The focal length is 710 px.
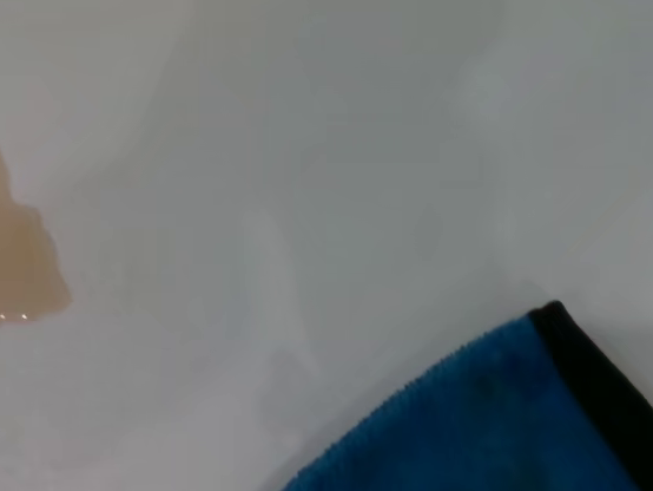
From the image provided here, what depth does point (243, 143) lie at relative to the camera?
24.6 cm

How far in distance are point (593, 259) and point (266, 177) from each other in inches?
4.47

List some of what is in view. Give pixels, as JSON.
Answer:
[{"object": "rag", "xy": [502, 433]}]

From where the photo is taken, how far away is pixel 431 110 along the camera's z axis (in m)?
0.248

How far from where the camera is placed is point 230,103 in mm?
248

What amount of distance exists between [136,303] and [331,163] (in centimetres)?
8.1

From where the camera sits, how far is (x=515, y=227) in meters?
0.242

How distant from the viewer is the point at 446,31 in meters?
0.253

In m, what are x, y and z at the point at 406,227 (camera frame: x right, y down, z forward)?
(0.027, -0.006, 0.242)

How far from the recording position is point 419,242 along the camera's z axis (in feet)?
0.792

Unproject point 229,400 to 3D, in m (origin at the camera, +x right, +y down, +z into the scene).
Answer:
(-0.032, 0.051, 0.234)

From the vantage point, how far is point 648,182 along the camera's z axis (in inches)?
9.61

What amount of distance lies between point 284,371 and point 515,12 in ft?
0.492

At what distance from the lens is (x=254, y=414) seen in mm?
233
